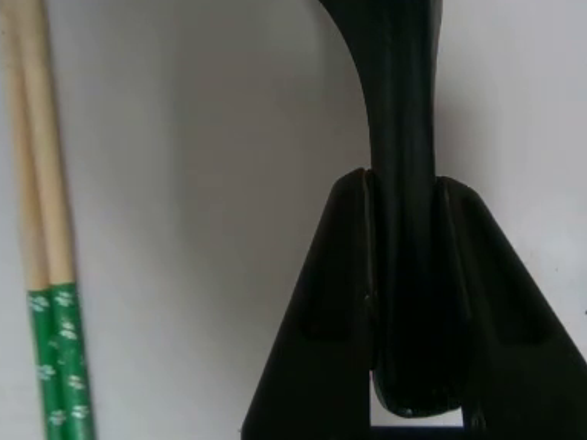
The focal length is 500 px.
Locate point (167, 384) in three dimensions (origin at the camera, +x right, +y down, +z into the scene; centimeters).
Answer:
(-4.2, 5.6, 18.1)

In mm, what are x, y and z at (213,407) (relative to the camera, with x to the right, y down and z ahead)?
(-27, 65, 184)

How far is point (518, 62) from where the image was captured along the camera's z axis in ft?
0.472

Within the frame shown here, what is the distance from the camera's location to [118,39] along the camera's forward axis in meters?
0.150

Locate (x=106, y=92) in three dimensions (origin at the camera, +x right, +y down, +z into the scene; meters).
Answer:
(-0.053, -0.037, 0.152)

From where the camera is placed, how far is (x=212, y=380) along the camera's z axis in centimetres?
18.0

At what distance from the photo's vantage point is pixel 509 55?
5.68 inches

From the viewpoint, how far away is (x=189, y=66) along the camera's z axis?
149 millimetres

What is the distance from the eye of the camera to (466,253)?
98 mm

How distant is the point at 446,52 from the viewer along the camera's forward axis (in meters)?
0.149

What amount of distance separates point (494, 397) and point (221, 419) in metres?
0.133

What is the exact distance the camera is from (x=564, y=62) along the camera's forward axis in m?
0.143

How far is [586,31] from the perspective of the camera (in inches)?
5.52

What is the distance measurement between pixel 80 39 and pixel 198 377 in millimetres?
113

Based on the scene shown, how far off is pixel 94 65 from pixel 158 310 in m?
0.078
